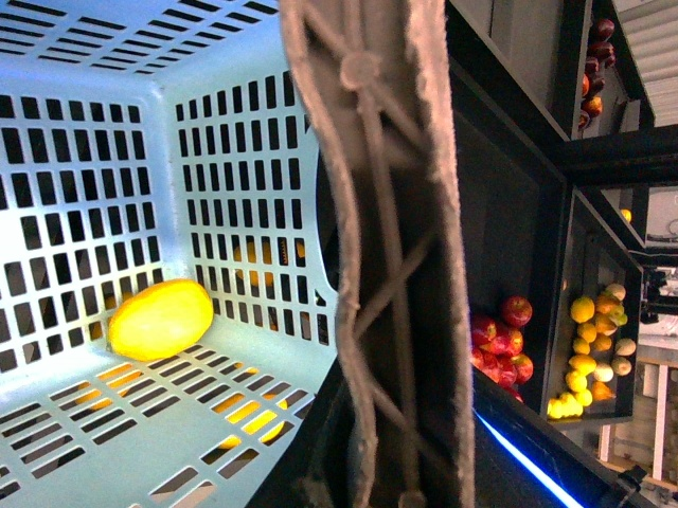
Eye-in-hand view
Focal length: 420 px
If you stretched a string from the point at [83, 242] straight to the lemon located at [160, 319], how long would it be? A rough figure will do. Say it as you would aloud.
Answer: Seventy-four millimetres.
If you stretched a string from the point at [332, 417] straight to the point at [193, 165], how long would it be? A rough figure will do. Say it as you would aloud.
Answer: Two hundred eighty millimetres.
If you stretched a string from the point at [244, 17] straight to the point at [111, 476], how long would it be? A rough figure will do. Say it as you would aloud.
Answer: Two hundred fifty millimetres.
If you stretched a string from the point at [161, 361] straight to the point at [121, 356], how long would it be? A rough figure will do. Say it as you would aloud.
Answer: Twenty-nine millimetres.
Need depth of the lemon located at [160, 319] from the camera. A rough figure will do. Say it as you would aloud.
Answer: Three hundred nine millimetres.
Work out how far the point at [332, 417] is from the camera's viewpoint. A rough figure will do. Say it as you would aloud.
Answer: Seventy-seven millimetres.
The point at [244, 17] and the point at [121, 356]: how much farther off is the second one? A rough figure will do. Say it as you would aloud.
Answer: Ninety-one millimetres.
